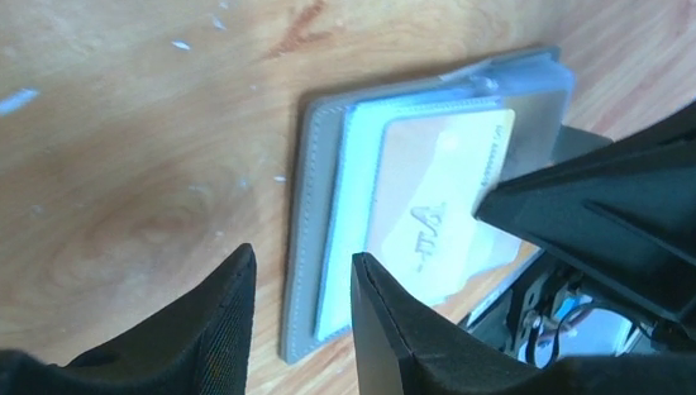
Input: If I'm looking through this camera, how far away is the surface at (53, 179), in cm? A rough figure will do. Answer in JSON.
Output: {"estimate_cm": 11}
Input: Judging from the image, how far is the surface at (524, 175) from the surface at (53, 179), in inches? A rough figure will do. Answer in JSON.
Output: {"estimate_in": 7}
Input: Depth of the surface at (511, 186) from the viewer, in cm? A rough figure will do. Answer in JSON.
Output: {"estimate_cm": 21}
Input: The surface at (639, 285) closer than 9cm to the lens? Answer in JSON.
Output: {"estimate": false}
